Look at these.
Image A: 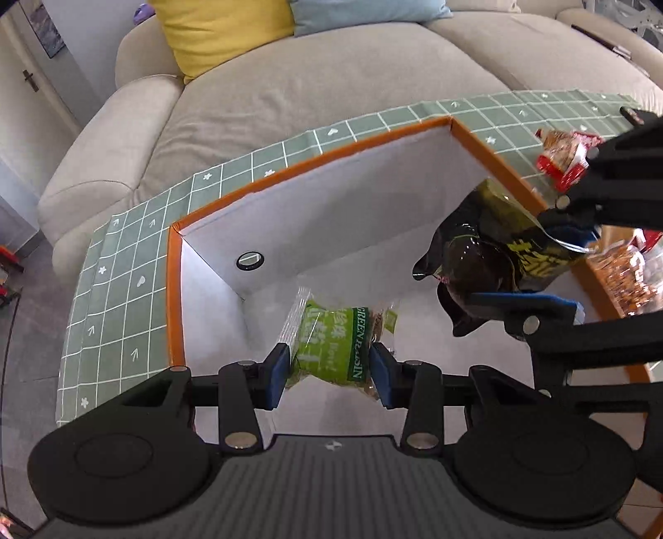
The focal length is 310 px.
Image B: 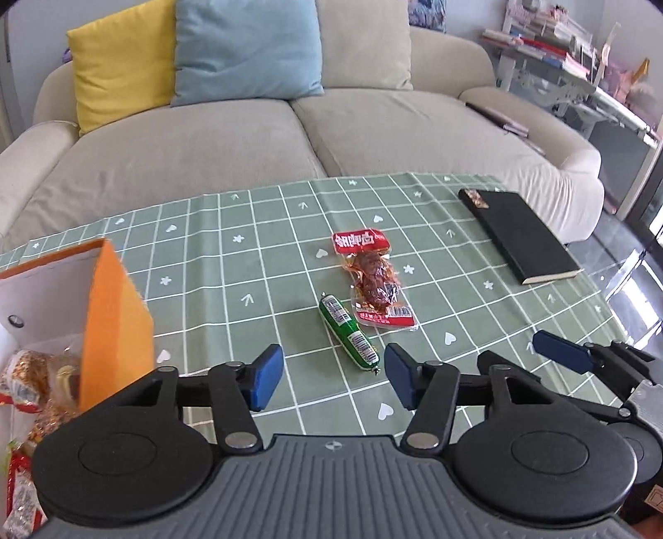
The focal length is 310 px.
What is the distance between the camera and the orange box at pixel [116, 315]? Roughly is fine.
That's 19 cm.

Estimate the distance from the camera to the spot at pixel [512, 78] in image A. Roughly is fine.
42 cm or so.

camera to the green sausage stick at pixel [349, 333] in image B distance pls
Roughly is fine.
27 cm, roughly.

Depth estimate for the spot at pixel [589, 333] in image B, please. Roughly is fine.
31 cm, roughly.

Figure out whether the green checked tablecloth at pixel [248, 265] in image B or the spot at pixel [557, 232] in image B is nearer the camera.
Going with the green checked tablecloth at pixel [248, 265] in image B.

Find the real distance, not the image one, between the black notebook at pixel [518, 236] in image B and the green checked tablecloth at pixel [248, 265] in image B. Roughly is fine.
That's roughly 38 cm.

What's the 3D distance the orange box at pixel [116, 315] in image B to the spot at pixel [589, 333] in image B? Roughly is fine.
Looks like 53 cm.

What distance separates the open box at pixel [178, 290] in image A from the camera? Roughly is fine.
It's about 16 cm away.

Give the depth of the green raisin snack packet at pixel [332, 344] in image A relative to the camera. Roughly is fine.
Approximately 13 cm.

